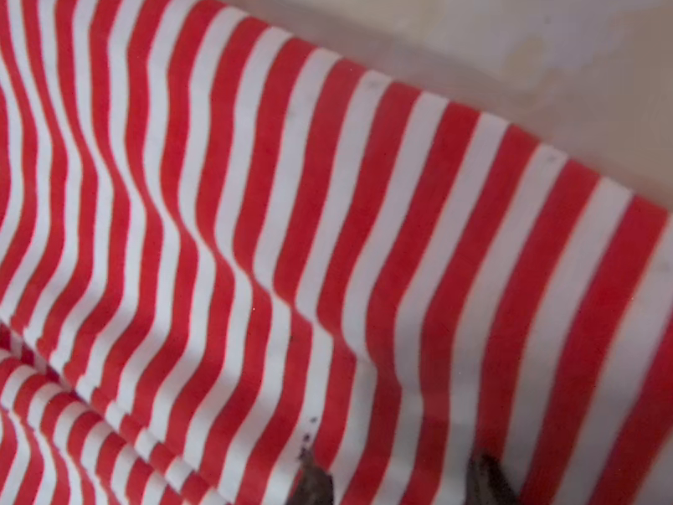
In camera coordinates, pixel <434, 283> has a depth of 9 cm.
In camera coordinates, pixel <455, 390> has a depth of 9 cm.
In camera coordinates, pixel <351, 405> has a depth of 11 cm.
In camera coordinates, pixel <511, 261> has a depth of 8 cm.
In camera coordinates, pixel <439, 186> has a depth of 8 cm.
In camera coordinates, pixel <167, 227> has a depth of 12 cm.
